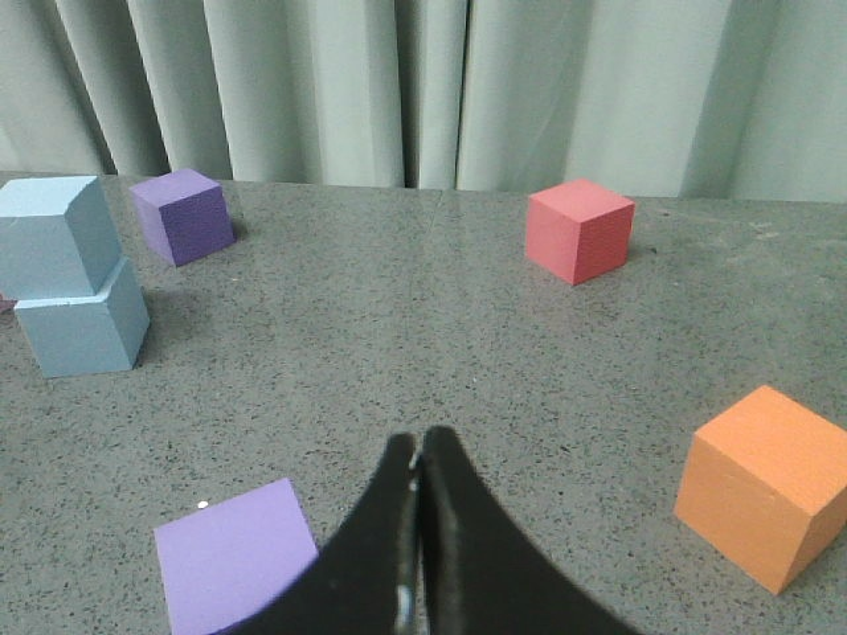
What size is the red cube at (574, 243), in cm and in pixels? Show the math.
Real size ≈ 9.2 cm
Edges: (569, 282), (585, 180)
Size in pixels = √((585 - 569)² + (282 - 180)²) = 103 px
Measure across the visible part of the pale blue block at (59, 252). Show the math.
Real size ≈ 8.1 cm
Edges: (56, 177), (62, 296)
Size in pixels = √((62 - 56)² + (296 - 177)²) = 119 px
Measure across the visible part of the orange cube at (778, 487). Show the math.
Real size ≈ 8.4 cm
Edges: (703, 427), (836, 534)
Size in pixels = √((836 - 703)² + (534 - 427)²) = 171 px
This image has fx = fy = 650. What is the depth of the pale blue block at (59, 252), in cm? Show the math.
Depth = focal length × real size / size in pixels = 650 × 8.1 / 119 = 44.2 cm
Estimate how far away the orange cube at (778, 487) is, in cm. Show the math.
Depth = focal length × real size / size in pixels = 650 × 8.4 / 171 = 31.9 cm
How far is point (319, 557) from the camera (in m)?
0.08
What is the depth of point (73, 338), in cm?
44.7
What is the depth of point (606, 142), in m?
0.68
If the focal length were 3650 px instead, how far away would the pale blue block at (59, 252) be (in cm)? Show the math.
Depth = focal length × real size / size in pixels = 3650 × 8.1 / 119 = 248.4 cm
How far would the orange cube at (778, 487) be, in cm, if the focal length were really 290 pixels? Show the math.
Depth = focal length × real size / size in pixels = 290 × 8.4 / 171 = 14.2 cm
